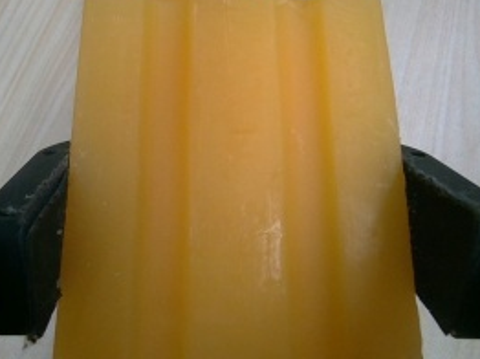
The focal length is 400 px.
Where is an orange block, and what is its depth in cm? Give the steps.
Position in the image: (235, 185)
Edge pixels: (70, 173), (402, 173)
Size in the image = 402 - 70 = 332 px
True size: about 6.7 cm
Distance from the camera = focal length * true size / size in the image = 400 * 6.7 / 332 = 8.1 cm
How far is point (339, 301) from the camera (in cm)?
7.3
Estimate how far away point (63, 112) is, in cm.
19.8
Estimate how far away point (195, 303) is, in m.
0.073
